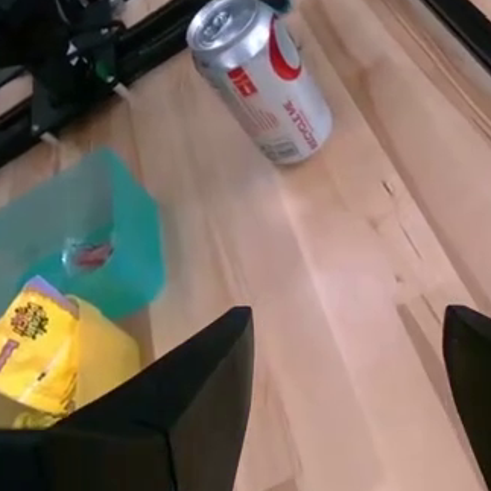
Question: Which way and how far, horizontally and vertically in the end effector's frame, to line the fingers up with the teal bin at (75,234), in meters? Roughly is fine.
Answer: 0.24 m to the left; 0.10 m down.

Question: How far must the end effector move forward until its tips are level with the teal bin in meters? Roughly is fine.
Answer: ~0.35 m.

